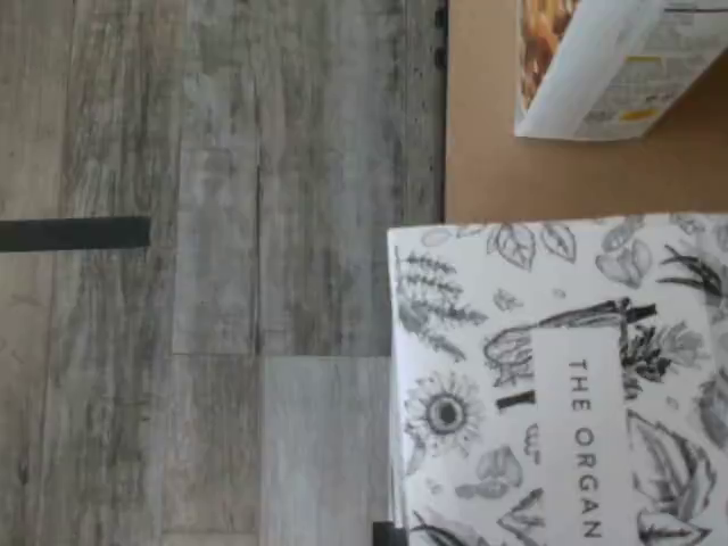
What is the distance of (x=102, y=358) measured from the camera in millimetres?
393

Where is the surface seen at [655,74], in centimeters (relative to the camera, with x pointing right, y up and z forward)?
(10.0, 7.5, 24.5)

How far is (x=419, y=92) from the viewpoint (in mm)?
406

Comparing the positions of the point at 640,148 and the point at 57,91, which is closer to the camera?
the point at 640,148

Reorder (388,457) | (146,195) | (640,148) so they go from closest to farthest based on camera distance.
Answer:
(640,148) < (388,457) < (146,195)

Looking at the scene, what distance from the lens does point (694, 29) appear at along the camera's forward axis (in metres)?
0.21

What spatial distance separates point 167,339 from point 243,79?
160mm

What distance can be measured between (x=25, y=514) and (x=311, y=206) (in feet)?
0.77

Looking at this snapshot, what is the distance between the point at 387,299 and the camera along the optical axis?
0.39 meters

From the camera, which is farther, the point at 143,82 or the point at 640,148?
the point at 143,82

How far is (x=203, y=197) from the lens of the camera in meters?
0.40

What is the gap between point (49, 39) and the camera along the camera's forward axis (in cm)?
42.1

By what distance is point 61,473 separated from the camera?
1.265ft

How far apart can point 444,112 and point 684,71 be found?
17.6 centimetres

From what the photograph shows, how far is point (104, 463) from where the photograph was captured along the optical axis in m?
0.39

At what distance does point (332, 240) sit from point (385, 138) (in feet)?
0.22

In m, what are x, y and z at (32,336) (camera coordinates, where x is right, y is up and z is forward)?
(-0.196, -0.029, 0.397)

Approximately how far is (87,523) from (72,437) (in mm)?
48

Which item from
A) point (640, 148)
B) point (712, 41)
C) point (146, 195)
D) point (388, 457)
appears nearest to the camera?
point (712, 41)

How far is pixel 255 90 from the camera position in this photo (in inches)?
16.14

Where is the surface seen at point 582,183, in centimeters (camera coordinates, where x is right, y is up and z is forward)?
(9.7, 4.7, 31.8)

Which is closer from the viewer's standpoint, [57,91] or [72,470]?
[72,470]

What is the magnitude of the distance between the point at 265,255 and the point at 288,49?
0.411ft
